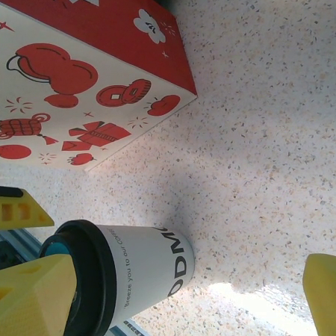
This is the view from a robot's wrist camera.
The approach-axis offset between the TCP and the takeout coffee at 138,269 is 8.9 cm.
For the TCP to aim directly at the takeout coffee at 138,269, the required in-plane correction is 3.5 cm to the left and 9.5 cm down.
